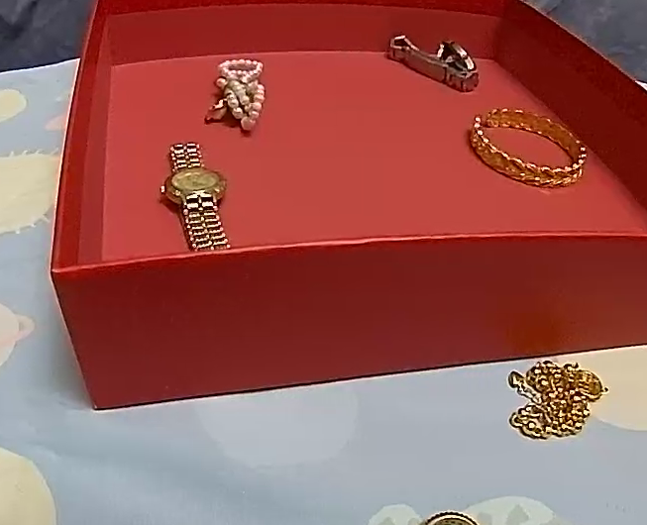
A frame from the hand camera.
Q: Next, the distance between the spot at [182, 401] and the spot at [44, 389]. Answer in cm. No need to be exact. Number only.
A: 4
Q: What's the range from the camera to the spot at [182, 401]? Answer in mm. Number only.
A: 156
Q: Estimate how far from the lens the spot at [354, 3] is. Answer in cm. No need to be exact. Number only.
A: 33
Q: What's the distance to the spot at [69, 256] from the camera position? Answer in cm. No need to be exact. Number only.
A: 14
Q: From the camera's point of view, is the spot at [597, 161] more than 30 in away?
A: no
